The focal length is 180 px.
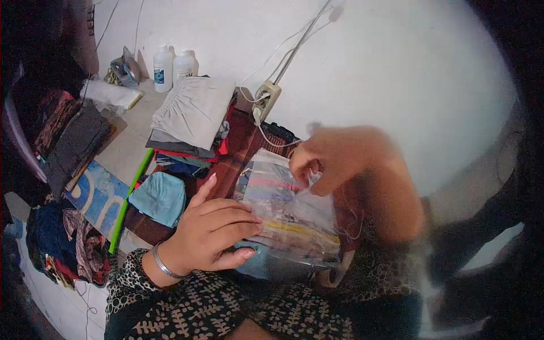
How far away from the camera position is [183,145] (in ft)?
1.265

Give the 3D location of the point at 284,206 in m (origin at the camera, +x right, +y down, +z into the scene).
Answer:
(0.034, 0.044, 0.258)

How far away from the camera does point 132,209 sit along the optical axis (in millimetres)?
396

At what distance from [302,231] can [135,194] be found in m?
0.423

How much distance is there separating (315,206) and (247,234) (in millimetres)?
136

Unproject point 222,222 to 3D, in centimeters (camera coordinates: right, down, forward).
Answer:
(-4.4, 5.0, 18.9)

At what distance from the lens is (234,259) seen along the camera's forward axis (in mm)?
191

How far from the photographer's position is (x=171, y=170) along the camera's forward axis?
1.531 feet

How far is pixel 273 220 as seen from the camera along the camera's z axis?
0.780 ft

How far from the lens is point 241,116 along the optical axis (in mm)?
685

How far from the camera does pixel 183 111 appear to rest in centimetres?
37.4

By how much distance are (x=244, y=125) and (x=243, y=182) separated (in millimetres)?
459

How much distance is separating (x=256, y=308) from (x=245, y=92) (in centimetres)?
67.8

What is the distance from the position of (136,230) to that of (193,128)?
1.083 feet

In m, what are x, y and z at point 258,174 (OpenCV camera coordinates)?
(-0.005, -0.005, 0.275)

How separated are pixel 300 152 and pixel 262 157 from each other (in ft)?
0.321

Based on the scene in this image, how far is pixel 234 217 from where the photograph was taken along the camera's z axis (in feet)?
0.641

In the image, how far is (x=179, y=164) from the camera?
45.3 cm
